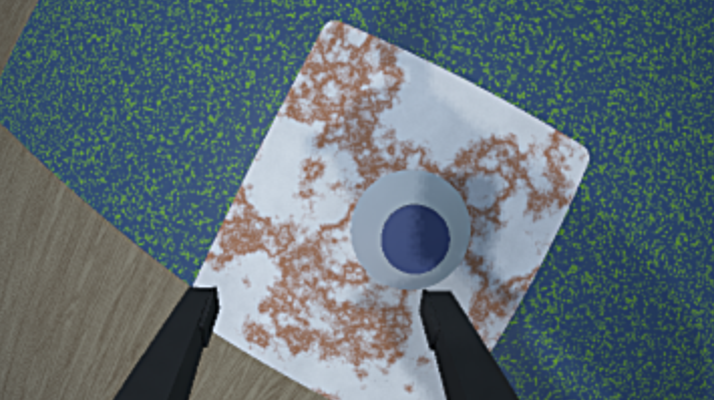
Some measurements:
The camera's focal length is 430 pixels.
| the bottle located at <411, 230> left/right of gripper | Right. |
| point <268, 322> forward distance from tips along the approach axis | 7 in. |
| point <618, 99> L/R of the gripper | Right. |
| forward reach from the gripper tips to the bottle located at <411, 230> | 3 in. |
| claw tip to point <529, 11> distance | 13 in. |
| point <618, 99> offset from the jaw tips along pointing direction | 9 in. |
